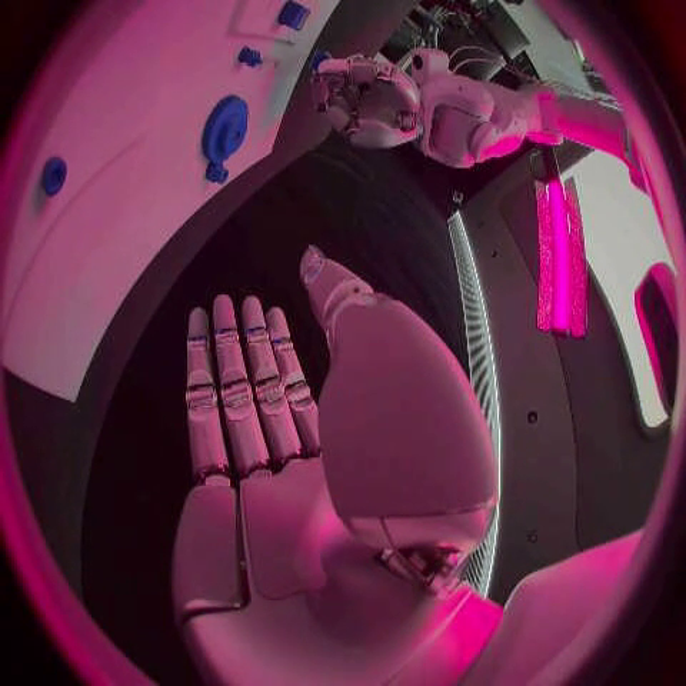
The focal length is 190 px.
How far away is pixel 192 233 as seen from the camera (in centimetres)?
19.5

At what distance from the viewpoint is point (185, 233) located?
0.584 ft

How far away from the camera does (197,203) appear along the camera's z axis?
0.17 m

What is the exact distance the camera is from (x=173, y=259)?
17.6 cm

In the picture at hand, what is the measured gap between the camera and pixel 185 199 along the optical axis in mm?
140

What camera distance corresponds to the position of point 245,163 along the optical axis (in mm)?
213

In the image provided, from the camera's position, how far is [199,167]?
0.13 metres

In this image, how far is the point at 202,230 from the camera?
216mm

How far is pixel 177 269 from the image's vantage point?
19.6 centimetres

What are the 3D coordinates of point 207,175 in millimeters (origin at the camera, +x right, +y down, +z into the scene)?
(-142, -145, 150)
